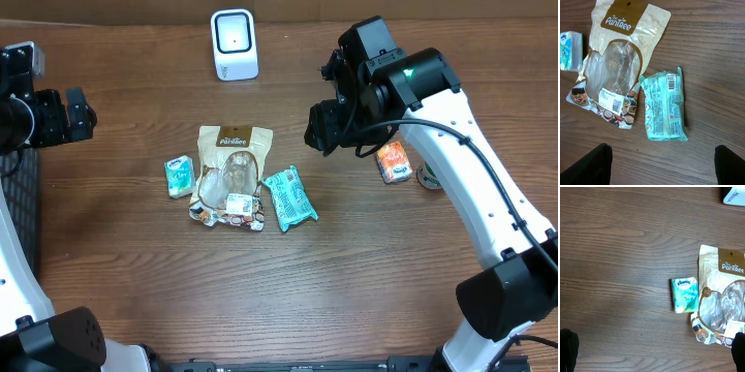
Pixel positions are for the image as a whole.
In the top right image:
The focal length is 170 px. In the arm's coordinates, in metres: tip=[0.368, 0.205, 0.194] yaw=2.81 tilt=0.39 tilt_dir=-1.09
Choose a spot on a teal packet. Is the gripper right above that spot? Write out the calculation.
Teal packet: at (664, 109)
Going straight down, the gripper lands at: (701, 94)
Gap right in the image: about -0.060 m
Gap up in the image: about -0.026 m
Image right, in the arm's axes = (cos(yaw), sin(yaw)) = (cos(2.81), sin(2.81)) = (-0.946, 0.326)
Image up, in the arm's axes = (-sin(yaw), cos(yaw)) = (-0.326, -0.946)
Move = gap right * image right + gap up * image up = -0.060 * (-0.946, 0.326) + (-0.026) * (-0.326, -0.946) = (0.065, 0.005) m
Target = tip + move = (0.368, 0.205) + (0.065, 0.005) = (0.433, 0.210) m
Length of the move = sqrt(0.065^2 + 0.005^2) = 0.065 m
Lined up (within 0.02 m)? 0.065 >= 0.02, so no
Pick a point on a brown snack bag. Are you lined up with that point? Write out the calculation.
Brown snack bag: at (619, 61)
Going straight down, the gripper lands at: (701, 94)
Gap right in the image: about -0.139 m
Gap up in the image: about 0.055 m
Image right, in the arm's axes = (cos(yaw), sin(yaw)) = (cos(2.81), sin(2.81)) = (-0.946, 0.326)
Image up, in the arm's axes = (-sin(yaw), cos(yaw)) = (-0.326, -0.946)
Move = gap right * image right + gap up * image up = -0.139 * (-0.946, 0.326) + 0.055 * (-0.326, -0.946) = (0.114, -0.097) m
Target = tip + move = (0.368, 0.205) + (0.114, -0.097) = (0.482, 0.108) m
Length of the move = sqrt(0.114^2 + (-0.097)^2) = 0.150 m
Lined up (within 0.02 m)? 0.150 >= 0.02, so no
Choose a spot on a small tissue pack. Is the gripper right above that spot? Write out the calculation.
Small tissue pack: at (570, 50)
Going straight down, the gripper lands at: (701, 94)
Gap right in the image: about -0.242 m
Gap up in the image: about 0.076 m
Image right, in the arm's axes = (cos(yaw), sin(yaw)) = (cos(2.81), sin(2.81)) = (-0.946, 0.326)
Image up, in the arm's axes = (-sin(yaw), cos(yaw)) = (-0.326, -0.946)
Move = gap right * image right + gap up * image up = -0.242 * (-0.946, 0.326) + 0.076 * (-0.326, -0.946) = (0.204, -0.151) m
Target = tip + move = (0.368, 0.205) + (0.204, -0.151) = (0.572, 0.054) m
Length of the move = sqrt(0.204^2 + (-0.151)^2) = 0.254 m
Lined up (within 0.02 m)? 0.254 >= 0.02, so no
